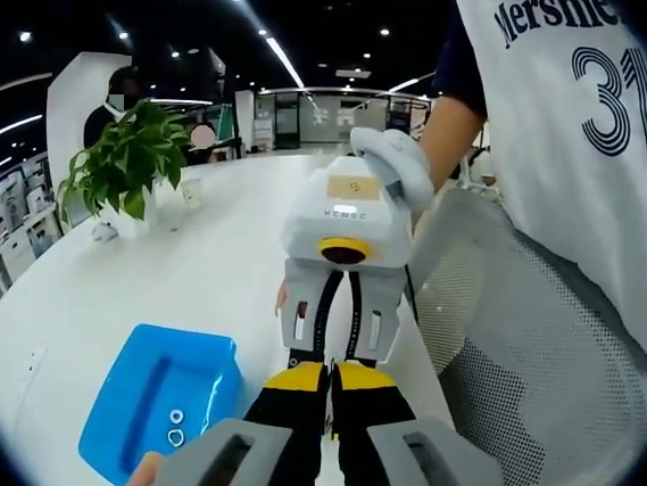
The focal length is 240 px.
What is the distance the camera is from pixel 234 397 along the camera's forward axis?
0.179 metres

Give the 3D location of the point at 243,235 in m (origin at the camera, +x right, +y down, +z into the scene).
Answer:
(-0.168, -0.018, 0.487)

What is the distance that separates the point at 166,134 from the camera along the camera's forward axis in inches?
17.26

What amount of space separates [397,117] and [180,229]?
20.421 feet

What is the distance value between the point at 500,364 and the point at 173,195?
1.076 m

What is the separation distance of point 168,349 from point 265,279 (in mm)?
182

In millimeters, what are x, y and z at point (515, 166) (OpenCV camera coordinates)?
(197, -82, 180)

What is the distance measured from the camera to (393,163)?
0.130 metres

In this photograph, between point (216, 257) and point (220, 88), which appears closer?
point (216, 257)

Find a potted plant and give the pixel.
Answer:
(119, 169)

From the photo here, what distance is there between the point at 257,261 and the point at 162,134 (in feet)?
1.288

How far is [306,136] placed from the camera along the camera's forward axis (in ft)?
18.600

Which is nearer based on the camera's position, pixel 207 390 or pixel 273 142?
pixel 207 390

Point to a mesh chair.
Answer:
(505, 357)

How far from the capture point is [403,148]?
131 millimetres

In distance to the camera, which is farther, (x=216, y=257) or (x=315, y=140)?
(x=315, y=140)

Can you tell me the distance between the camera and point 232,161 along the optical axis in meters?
1.541

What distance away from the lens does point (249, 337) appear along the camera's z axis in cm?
25.4

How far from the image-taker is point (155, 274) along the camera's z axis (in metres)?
0.354
